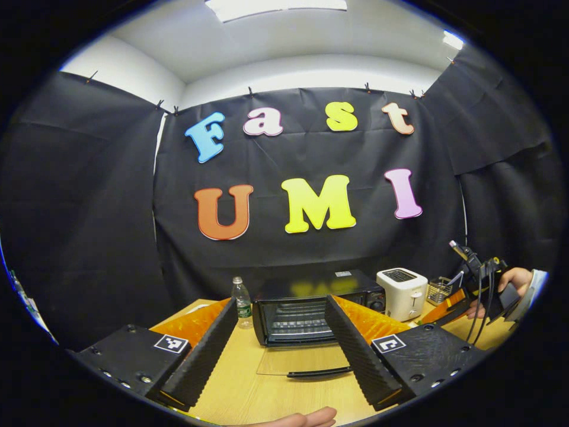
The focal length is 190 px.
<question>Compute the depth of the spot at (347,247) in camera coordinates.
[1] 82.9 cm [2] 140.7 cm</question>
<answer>[1]</answer>
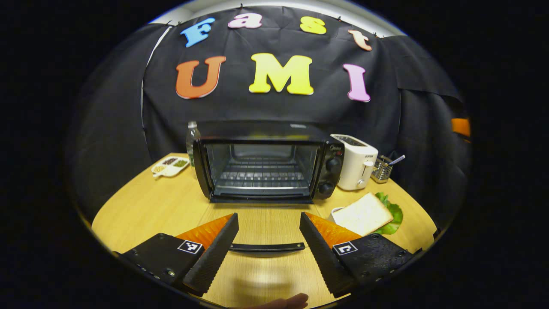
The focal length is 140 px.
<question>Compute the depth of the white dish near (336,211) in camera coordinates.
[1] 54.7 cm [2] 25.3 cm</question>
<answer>[2]</answer>
